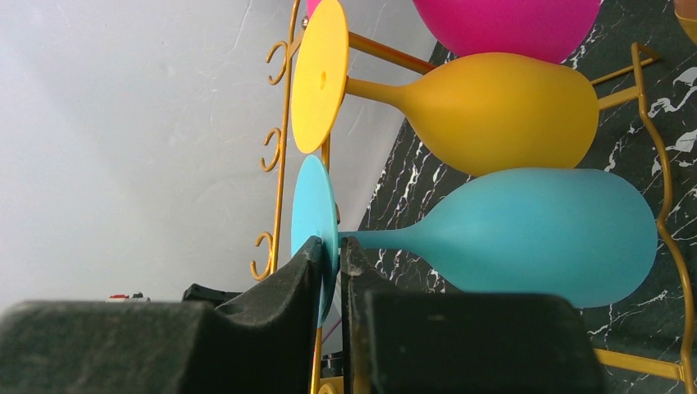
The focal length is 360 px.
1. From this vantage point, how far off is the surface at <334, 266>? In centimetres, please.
14 cm
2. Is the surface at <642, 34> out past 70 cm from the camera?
no
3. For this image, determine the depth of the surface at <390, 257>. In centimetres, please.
67 cm
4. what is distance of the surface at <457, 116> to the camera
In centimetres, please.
20 cm
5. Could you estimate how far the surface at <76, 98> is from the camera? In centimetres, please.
52 cm
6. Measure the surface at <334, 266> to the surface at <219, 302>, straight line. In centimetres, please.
36 cm
